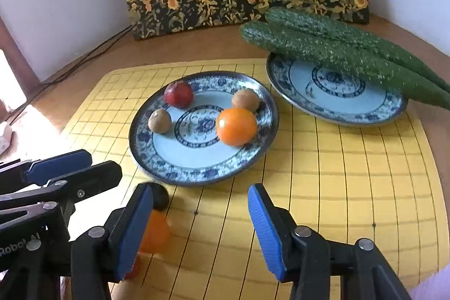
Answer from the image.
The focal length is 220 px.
Input: Relative to where the yellow board seen at 351,184 is in the frame, is the brown fruit seen at 246,98 up or down?
A. down
B. up
Output: B
Input: The red fruit seen at 179,92 stays where it is. Does the fruit plate seen at 189,155 need to move up or down in the image to get there?
A. up
B. down
Output: A
Input: Would a person carrying the red fruit seen at 179,92 over to the yellow board seen at 351,184 have to move it toward the right or the left side of the photo?
A. right
B. left
Output: A
Input: Select farther or closer: relative to the camera, which way must the red fruit seen at 179,92 move to reach the yellow board seen at 351,184?
A. closer
B. farther
Output: A
Input: Is the orange seen at 236,125 too wide to go between the gripper's fingers at their full opening of 6.7 cm?
A. No
B. Yes
Output: A
